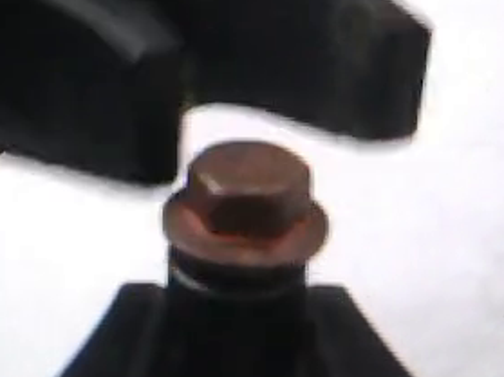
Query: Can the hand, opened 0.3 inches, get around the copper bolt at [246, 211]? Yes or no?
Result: no
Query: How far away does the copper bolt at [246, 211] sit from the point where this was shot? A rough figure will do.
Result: 4 inches
